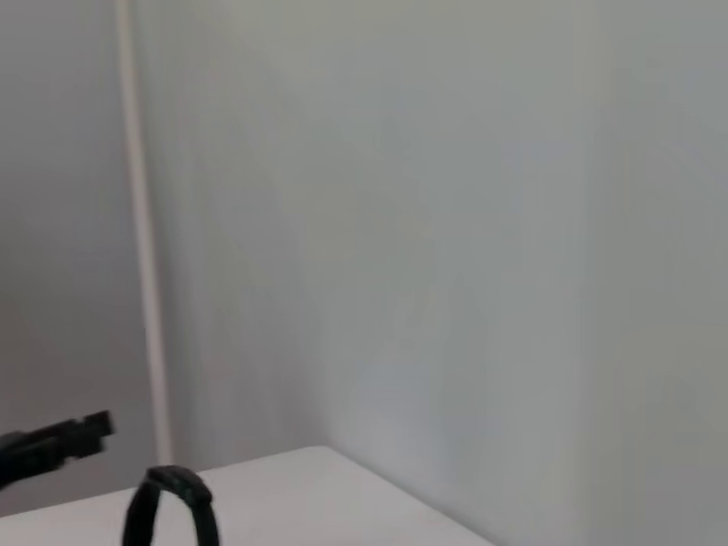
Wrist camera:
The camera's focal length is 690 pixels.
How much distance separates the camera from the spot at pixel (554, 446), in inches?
about 21.3 in
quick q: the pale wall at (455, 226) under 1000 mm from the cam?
yes
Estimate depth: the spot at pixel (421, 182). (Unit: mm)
about 642 mm
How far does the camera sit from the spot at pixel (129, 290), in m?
about 1.408 m
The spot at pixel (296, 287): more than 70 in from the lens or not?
no
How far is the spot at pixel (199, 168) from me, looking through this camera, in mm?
about 1126 mm
